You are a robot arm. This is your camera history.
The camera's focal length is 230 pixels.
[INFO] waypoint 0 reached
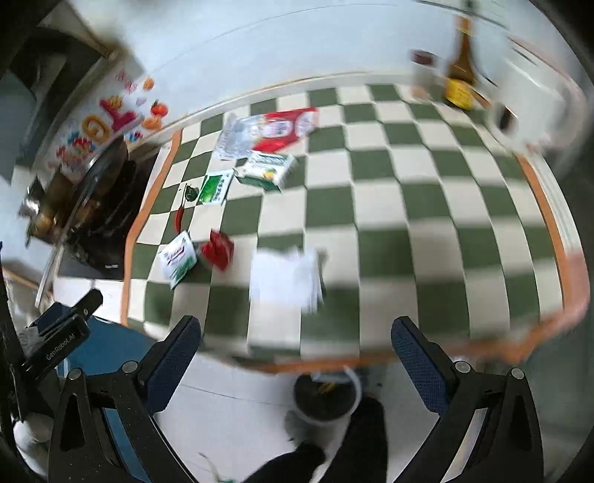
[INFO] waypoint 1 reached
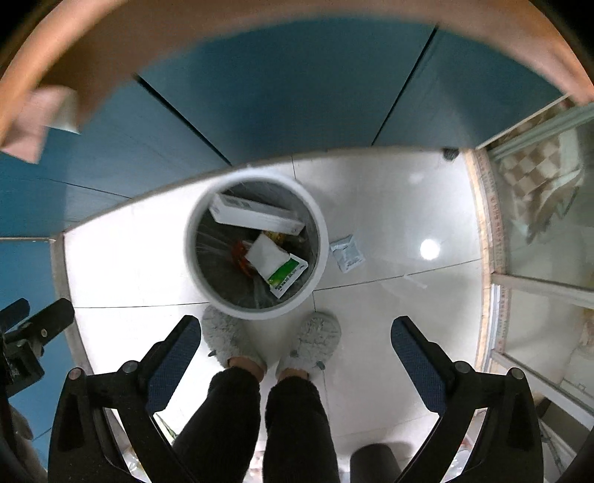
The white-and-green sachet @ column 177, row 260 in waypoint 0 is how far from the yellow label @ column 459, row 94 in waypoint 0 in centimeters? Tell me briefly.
Estimated: 68.9 centimeters.
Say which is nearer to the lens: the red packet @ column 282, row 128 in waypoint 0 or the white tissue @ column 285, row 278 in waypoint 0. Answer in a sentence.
The white tissue is closer to the camera.
